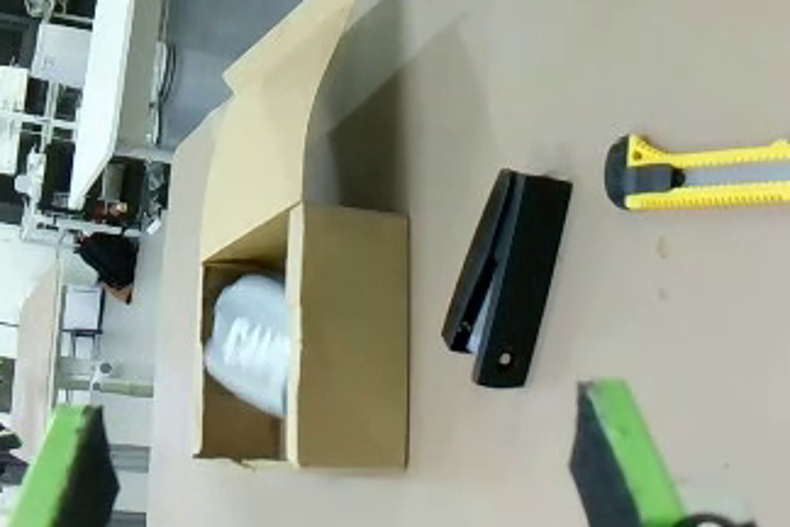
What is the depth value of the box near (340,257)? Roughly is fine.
About 60 cm.
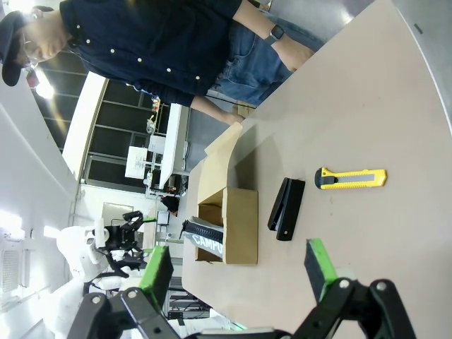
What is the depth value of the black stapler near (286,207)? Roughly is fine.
About 47 cm.
